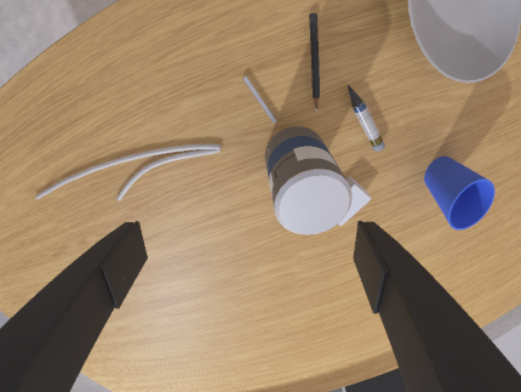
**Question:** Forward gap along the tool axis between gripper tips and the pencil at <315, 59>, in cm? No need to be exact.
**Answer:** 24

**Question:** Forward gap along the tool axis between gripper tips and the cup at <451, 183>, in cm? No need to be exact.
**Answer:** 23

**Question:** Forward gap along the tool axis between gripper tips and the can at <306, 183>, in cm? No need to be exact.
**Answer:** 15

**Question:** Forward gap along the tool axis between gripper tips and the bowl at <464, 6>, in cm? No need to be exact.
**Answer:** 25

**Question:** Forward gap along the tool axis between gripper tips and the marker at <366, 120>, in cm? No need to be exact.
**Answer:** 25

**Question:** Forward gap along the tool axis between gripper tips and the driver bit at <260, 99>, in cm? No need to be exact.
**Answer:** 24

